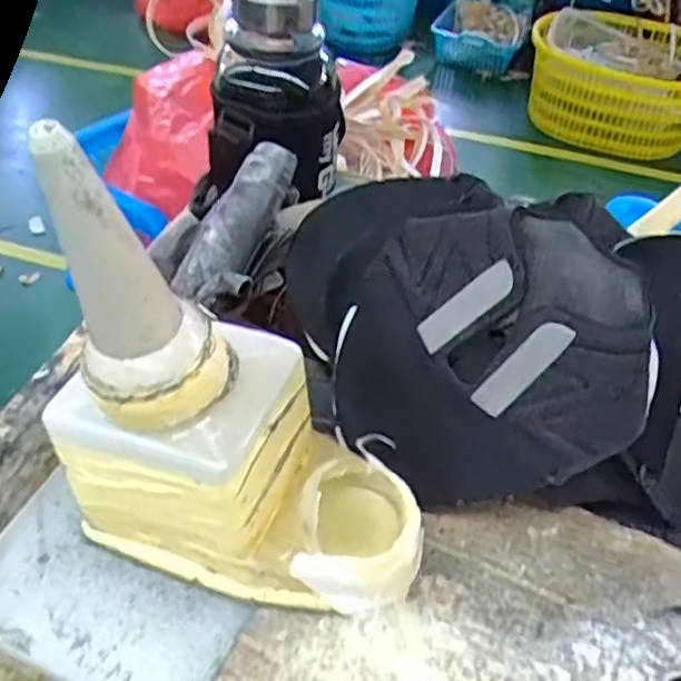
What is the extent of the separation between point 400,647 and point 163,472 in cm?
17.1

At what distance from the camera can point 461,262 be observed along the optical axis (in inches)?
17.34

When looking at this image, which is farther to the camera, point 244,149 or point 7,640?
point 244,149

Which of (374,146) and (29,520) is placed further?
(374,146)

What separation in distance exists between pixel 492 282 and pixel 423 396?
0.086m

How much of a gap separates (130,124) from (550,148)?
5.665 feet

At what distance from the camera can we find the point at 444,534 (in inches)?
18.22

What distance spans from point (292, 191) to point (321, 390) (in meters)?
0.167

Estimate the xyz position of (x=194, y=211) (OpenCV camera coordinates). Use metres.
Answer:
(-0.128, -0.112, 0.618)

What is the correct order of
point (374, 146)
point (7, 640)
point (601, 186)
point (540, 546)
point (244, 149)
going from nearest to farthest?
1. point (7, 640)
2. point (540, 546)
3. point (244, 149)
4. point (374, 146)
5. point (601, 186)

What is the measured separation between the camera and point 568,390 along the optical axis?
16.72 inches

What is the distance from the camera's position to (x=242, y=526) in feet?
1.249

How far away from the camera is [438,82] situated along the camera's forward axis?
273.6 cm

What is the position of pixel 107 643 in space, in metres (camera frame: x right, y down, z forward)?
(-0.136, 0.176, 0.411)

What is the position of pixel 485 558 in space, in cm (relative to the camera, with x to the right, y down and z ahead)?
(9.3, 13.9, 45.1)

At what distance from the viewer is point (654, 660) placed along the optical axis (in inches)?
16.11

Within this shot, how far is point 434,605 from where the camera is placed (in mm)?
426

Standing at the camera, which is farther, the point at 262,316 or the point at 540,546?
the point at 262,316

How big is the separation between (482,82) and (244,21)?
2.345m

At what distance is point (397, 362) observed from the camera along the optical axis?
465 mm

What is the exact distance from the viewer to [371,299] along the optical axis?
1.548ft

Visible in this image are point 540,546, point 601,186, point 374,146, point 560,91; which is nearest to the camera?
point 540,546

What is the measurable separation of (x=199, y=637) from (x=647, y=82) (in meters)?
2.152
